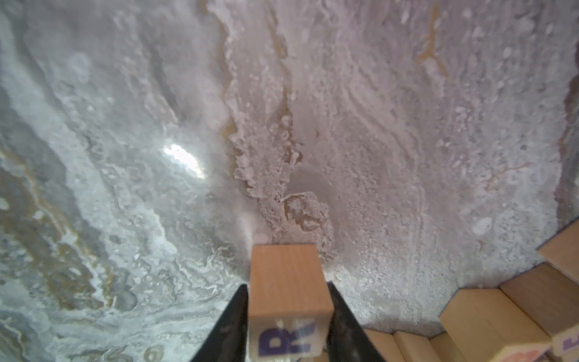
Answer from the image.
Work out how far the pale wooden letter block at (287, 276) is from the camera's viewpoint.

3.2 inches

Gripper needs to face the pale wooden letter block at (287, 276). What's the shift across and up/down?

left by 0.0 inches / up by 0.7 inches

